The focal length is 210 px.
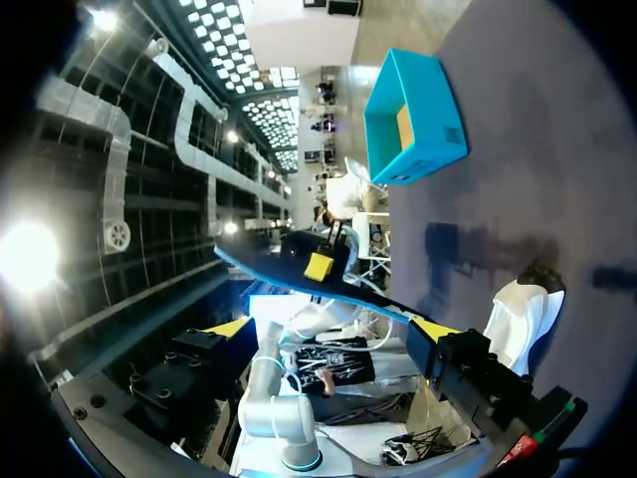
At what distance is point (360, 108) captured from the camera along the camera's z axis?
149.29 inches

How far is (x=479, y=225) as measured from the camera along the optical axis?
36.0 cm

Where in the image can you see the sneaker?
(523, 312)

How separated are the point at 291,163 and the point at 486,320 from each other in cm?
819.2

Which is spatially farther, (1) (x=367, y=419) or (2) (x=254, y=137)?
(2) (x=254, y=137)

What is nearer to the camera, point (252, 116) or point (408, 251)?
point (408, 251)

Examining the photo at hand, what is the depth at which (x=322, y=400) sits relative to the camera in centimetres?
232.1

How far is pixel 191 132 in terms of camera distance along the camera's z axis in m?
4.329

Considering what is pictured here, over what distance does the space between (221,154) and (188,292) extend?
459.3 cm

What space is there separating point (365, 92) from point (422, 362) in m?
4.550

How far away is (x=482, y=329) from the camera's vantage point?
1.106 ft

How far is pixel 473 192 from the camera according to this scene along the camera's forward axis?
368 mm

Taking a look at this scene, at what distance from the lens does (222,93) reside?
4992mm

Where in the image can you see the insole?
[280, 267]

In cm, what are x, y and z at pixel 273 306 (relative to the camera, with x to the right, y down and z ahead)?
(-57.1, 58.7, 189.8)

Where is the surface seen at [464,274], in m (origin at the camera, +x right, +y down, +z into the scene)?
(0.309, 0.069, 0.420)

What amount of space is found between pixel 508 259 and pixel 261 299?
6.524ft

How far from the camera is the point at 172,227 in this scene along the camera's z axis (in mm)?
4260

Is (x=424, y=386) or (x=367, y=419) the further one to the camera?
(x=367, y=419)
